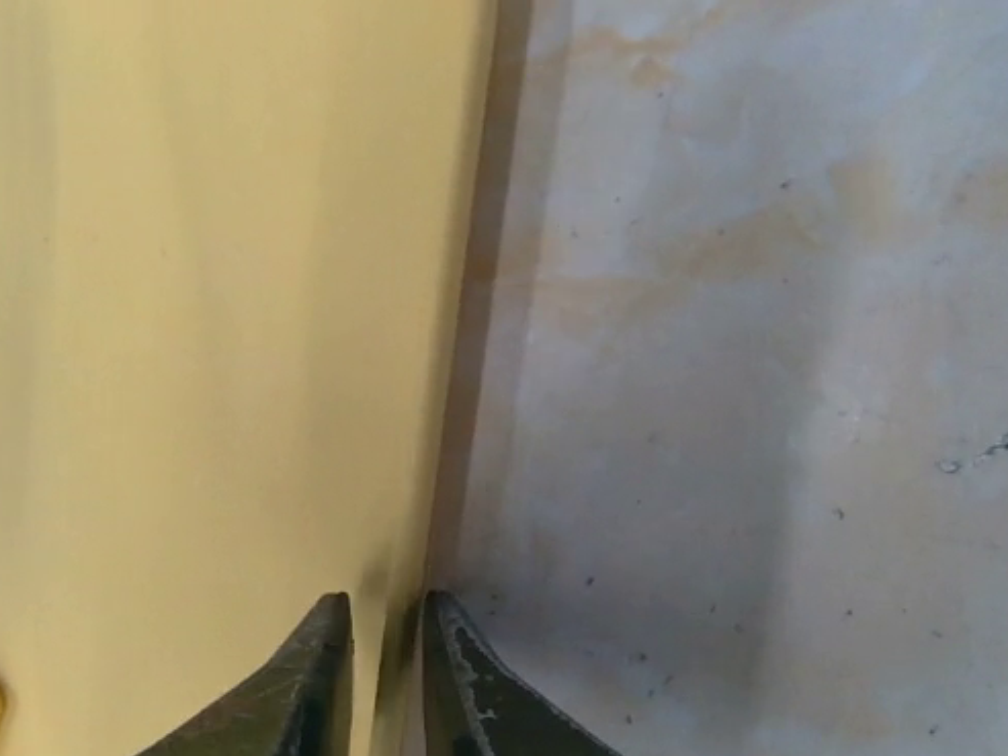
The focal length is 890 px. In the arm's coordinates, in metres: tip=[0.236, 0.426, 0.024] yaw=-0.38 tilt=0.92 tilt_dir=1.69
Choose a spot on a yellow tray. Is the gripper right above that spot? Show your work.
Yellow tray: pixel (39, 236)
Going straight down, the gripper lands at: (397, 608)
Gap right in the picture ≈ -0.086 m
Gap up in the picture ≈ 0.069 m
Picture right, in the arm's axes = (cos(yaw), sin(yaw)) = (cos(-0.38), sin(-0.38)) = (0.929, -0.371)
Picture up, in the arm's axes = (-sin(yaw), cos(yaw)) = (0.371, 0.929)
Move = gap right * picture right + gap up * picture up = -0.086 * (0.929, -0.371) + 0.069 * (0.371, 0.929) = (-0.054, 0.096) m
Target = tip + move = (0.236, 0.426) + (-0.054, 0.096) = (0.182, 0.522) m
Length of the move = sqrt((-0.054)^2 + 0.096^2) = 0.110 m
Lined up (within 0.02 m)? 0.110 >= 0.02, so no
